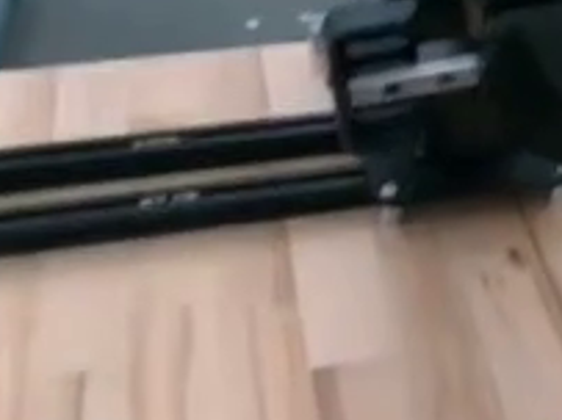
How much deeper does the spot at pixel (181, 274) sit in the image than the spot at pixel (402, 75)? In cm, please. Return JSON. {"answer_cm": 20}
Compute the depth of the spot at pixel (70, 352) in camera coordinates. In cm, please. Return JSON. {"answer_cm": 50}
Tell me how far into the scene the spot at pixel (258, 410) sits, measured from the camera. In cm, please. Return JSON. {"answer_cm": 45}
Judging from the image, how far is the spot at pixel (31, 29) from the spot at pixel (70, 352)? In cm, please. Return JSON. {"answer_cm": 199}
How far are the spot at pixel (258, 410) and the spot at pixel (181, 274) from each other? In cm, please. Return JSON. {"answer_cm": 11}
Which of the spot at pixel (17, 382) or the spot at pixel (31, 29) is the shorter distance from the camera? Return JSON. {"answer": "spot at pixel (17, 382)"}
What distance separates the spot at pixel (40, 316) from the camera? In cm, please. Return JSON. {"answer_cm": 52}
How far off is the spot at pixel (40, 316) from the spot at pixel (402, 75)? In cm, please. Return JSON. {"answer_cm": 28}
